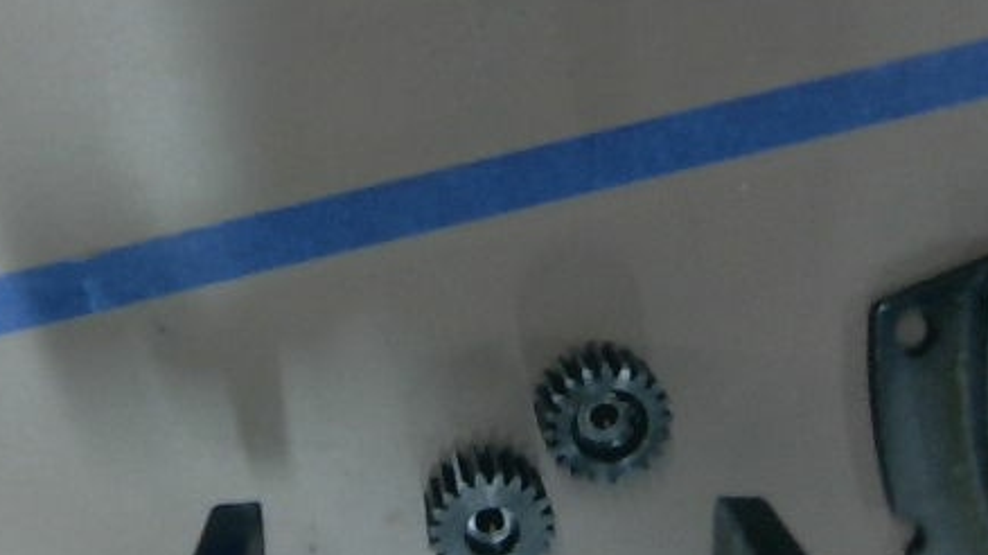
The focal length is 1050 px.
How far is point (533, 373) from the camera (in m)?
0.18
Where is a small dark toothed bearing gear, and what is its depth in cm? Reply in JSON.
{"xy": [603, 407], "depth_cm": 17.8}
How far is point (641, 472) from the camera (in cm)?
18.6
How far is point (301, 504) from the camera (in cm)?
18.4
